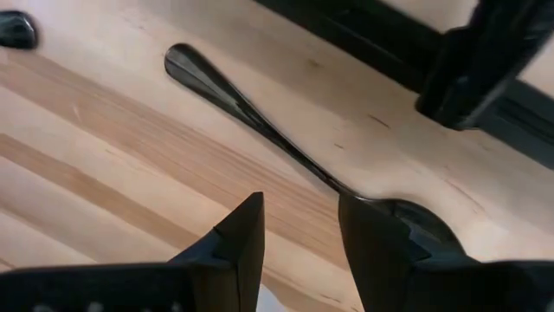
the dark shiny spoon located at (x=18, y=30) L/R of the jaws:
left
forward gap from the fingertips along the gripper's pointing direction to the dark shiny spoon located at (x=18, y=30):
2in
